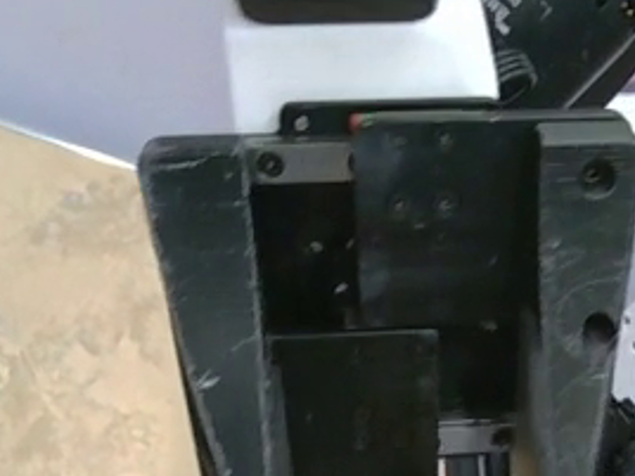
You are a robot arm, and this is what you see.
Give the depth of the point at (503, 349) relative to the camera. 22.1 centimeters.
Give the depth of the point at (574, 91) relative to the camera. 26.7 centimeters.
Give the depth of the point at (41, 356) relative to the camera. 65.0 centimeters.
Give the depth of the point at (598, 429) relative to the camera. 18.4 centimeters.
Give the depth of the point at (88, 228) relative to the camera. 75.9 centimeters.
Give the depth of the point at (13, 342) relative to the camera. 65.0 centimeters.
